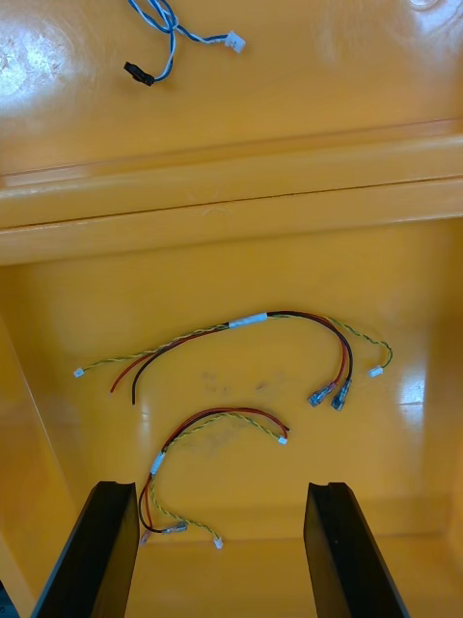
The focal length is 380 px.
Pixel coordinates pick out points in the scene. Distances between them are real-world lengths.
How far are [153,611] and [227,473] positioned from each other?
0.114 metres

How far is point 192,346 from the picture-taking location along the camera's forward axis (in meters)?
0.243

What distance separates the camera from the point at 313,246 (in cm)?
21.4

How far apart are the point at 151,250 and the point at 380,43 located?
152 millimetres

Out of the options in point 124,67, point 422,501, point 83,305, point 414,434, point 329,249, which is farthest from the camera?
point 422,501

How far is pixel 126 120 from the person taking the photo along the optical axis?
19.2 centimetres

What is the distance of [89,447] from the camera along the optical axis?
11.05 inches

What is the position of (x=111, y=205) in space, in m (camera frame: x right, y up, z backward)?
(-0.043, 0.040, -0.147)

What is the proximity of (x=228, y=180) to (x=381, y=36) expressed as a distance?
0.112 metres

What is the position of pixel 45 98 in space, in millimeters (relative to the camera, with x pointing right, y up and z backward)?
(-90, 106, -190)

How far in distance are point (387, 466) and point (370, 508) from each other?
0.144 feet

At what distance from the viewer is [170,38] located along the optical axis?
0.581 feet

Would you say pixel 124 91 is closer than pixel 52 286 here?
Yes

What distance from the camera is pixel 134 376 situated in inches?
9.98

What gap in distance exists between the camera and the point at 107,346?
24.6 cm

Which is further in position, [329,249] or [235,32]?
[329,249]

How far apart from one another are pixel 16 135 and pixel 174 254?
0.335ft

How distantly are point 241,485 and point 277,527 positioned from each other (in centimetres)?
5.5

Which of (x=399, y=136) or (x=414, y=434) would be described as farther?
(x=414, y=434)

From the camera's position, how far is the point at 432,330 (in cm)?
23.1

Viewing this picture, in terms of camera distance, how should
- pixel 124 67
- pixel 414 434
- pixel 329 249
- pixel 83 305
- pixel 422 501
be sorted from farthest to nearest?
pixel 422 501 → pixel 414 434 → pixel 83 305 → pixel 329 249 → pixel 124 67

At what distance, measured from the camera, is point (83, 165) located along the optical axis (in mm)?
202

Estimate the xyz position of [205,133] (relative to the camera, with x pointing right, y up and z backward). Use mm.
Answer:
(-9, 89, -193)
